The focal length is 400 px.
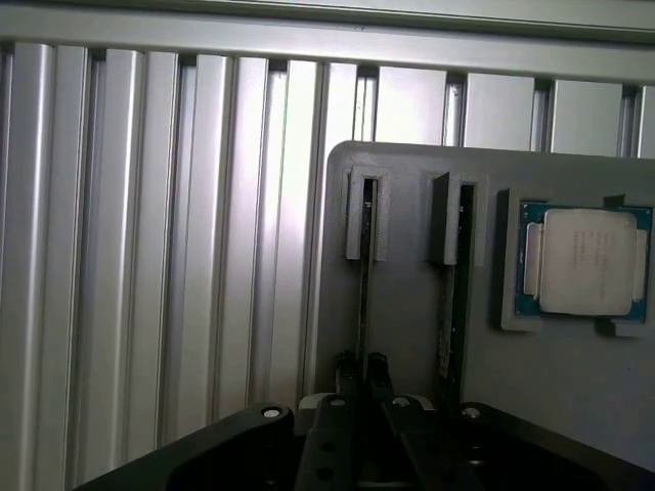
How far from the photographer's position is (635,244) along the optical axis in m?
0.158

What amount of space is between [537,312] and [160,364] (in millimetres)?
163

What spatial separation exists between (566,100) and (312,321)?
15.0 centimetres

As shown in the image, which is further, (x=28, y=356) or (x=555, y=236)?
(x=28, y=356)

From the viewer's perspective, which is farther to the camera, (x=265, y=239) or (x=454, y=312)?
(x=265, y=239)

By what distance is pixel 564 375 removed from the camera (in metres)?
0.172

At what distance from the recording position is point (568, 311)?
158mm

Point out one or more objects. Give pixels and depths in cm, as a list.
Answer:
- ram [363, 268]: 15.9 cm
- grey holder [409, 318]: 17.1 cm
- processor chip [583, 261]: 15.7 cm

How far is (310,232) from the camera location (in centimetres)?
17.9

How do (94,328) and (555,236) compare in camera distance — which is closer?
(555,236)

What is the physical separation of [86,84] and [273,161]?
9.0 cm

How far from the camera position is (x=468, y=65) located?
6.98 inches

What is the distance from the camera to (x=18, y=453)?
0.179m

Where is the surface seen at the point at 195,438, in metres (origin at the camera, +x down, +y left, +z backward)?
(0.041, 0.029, -0.087)

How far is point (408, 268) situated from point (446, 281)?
0.054 ft

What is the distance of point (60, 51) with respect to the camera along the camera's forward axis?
6.94 inches

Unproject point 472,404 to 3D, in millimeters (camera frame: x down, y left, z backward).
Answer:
(40, -38, -104)

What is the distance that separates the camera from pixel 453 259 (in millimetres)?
149
